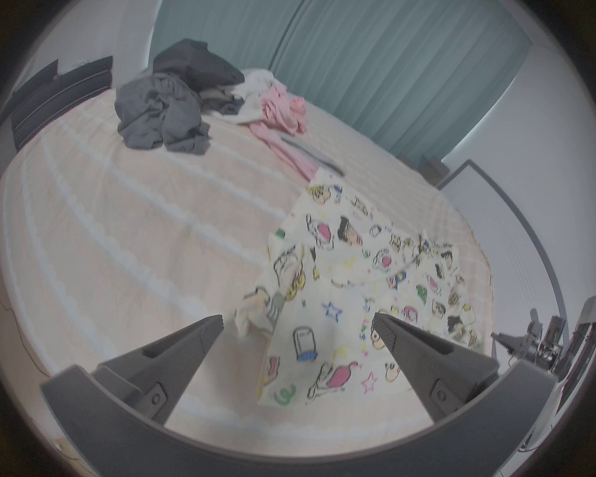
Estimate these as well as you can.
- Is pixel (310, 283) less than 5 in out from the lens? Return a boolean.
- false
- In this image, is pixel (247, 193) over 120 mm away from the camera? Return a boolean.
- true
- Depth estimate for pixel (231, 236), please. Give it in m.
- 0.178 m
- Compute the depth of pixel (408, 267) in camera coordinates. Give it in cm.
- 30.5 cm
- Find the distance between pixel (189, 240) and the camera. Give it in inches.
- 6.0 in
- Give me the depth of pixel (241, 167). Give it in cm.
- 24.6 cm
